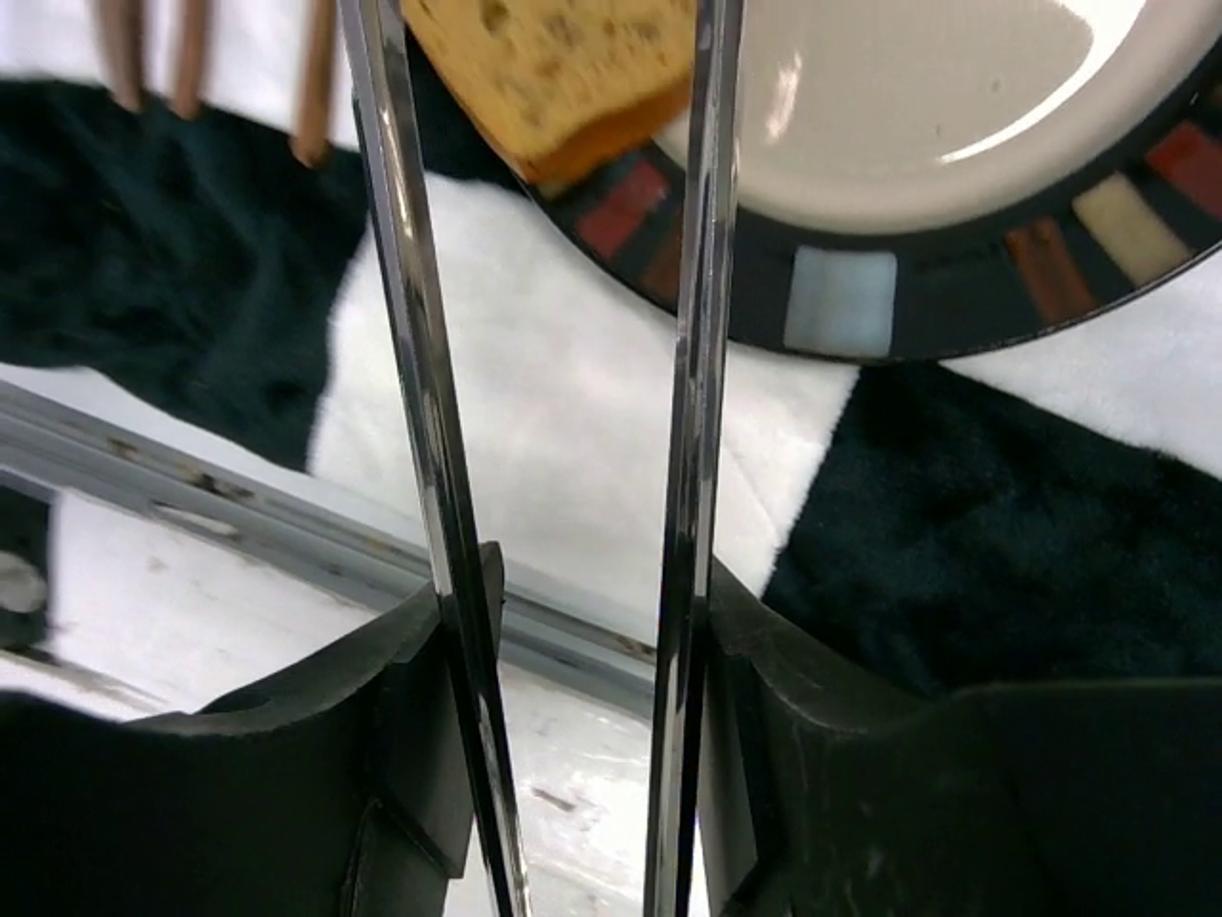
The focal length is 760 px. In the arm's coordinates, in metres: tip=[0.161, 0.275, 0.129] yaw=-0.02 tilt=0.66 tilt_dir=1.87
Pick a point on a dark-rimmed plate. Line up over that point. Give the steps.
Dark-rimmed plate: pixel (841, 302)
Where the gripper would land: (668, 455)
Error right in the picture ≈ 0.049 m
Error up in the picture ≈ 0.047 m
Picture right, in the arm's axes = (cos(yaw), sin(yaw)) = (cos(-0.02), sin(-0.02)) = (1.000, -0.020)
Picture up, in the arm's axes = (-sin(yaw), cos(yaw)) = (0.020, 1.000)
Move = error right · picture right + error up · picture up = 0.049 · (1.000, -0.020) + 0.047 · (0.020, 1.000) = (0.050, 0.046) m
Target = tip + move = (0.161, 0.275) + (0.050, 0.046) = (0.211, 0.321) m
Length of the move = √(0.050² + 0.046²) = 0.068 m
Lined up before the move (within 0.02 m)? 0.068 ≥ 0.02, so no
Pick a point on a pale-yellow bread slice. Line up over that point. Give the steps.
Pale-yellow bread slice: pixel (554, 67)
Where the gripper would land: (668, 455)
Error right in the picture ≈ -0.018 m
Error up in the picture ≈ 0.101 m
Picture right, in the arm's axes = (cos(yaw), sin(yaw)) = (cos(-0.02), sin(-0.02)) = (1.000, -0.020)
Picture up, in the arm's axes = (-sin(yaw), cos(yaw)) = (0.020, 1.000)
Move = error right · picture right + error up · picture up = -0.018 · (1.000, -0.020) + 0.101 · (0.020, 1.000) = (-0.016, 0.101) m
Target = tip + move = (0.161, 0.275) + (-0.016, 0.101) = (0.145, 0.376) m
Length of the move = √((-0.016)² + 0.101²) = 0.102 m
Lined up before the move (within 0.02 m)? 0.102 ≥ 0.02, so no
